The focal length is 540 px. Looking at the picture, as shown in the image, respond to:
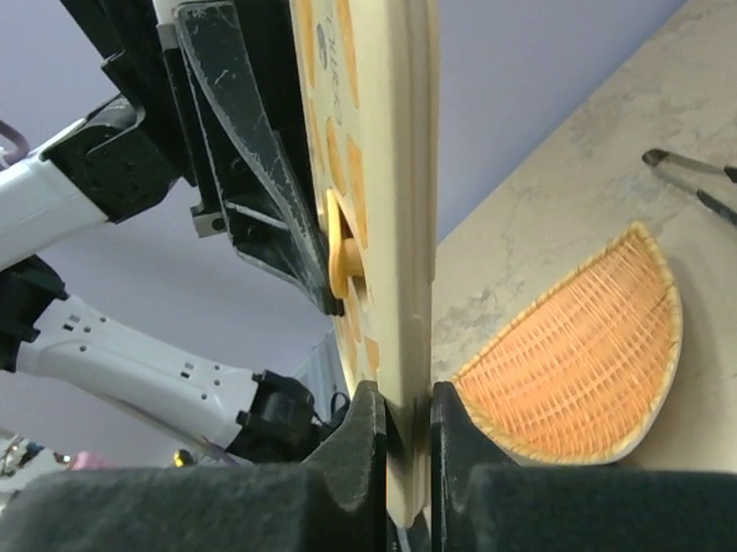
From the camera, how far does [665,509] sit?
0.030 meters

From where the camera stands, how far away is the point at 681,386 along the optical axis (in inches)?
14.67

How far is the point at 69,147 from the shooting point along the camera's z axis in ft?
1.088

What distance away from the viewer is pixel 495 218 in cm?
70.2

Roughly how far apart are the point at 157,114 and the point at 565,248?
41.6cm

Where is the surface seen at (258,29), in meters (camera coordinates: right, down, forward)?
(-0.042, -0.096, 0.217)

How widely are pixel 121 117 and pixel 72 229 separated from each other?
0.108m

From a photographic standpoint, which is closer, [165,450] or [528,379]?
[528,379]

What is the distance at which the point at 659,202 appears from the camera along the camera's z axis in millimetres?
500

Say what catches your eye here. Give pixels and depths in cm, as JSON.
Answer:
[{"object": "lid", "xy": [378, 128], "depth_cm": 9.1}]

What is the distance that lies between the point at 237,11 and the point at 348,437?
181mm

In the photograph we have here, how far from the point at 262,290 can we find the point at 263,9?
0.632 m

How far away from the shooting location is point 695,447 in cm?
34.0

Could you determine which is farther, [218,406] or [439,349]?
[439,349]

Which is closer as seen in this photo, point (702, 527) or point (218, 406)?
point (702, 527)

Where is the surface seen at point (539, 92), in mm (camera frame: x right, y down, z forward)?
(239, -256, 738)

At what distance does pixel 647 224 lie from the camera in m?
0.495

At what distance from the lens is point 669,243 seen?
1.514ft
